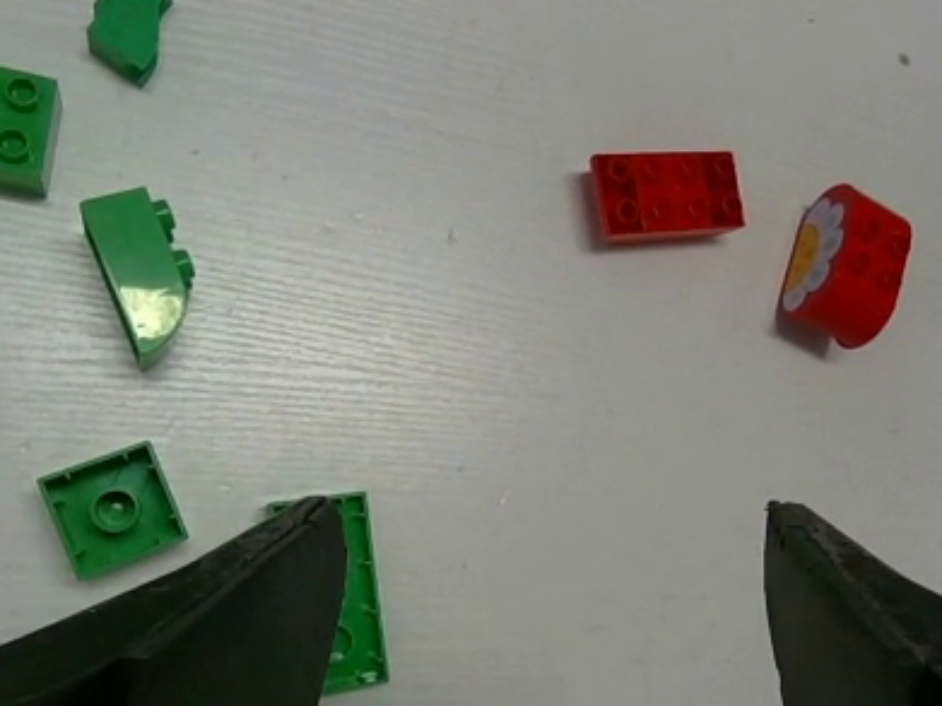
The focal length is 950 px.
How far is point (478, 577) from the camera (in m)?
0.339
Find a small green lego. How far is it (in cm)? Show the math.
Position in the image: (128, 227)
Opposite edges: (117, 193), (173, 337)
Span in the image = sqrt((173 - 117)^2 + (337 - 193)^2) = 155 px
Real span ≈ 4.5 cm
Depth = focal length * real span / span in the image = 950 * 4.5 / 155 = 27.6 cm
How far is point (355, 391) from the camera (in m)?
0.328
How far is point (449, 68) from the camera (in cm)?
35.5
